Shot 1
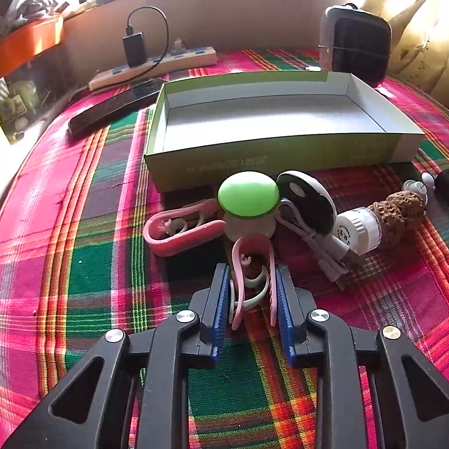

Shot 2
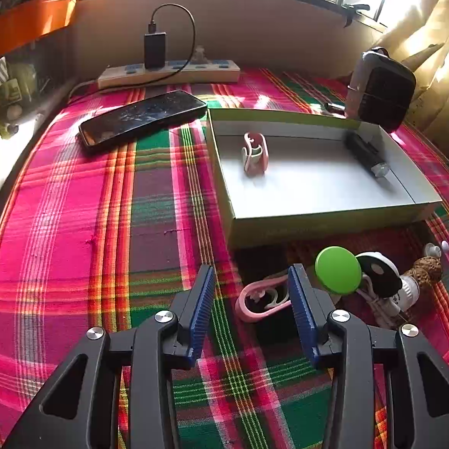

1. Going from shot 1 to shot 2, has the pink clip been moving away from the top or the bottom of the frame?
The bottom
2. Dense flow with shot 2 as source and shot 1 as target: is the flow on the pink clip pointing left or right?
Left
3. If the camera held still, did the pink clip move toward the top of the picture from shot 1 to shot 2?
Yes
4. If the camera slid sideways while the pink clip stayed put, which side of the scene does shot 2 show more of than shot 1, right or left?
Left
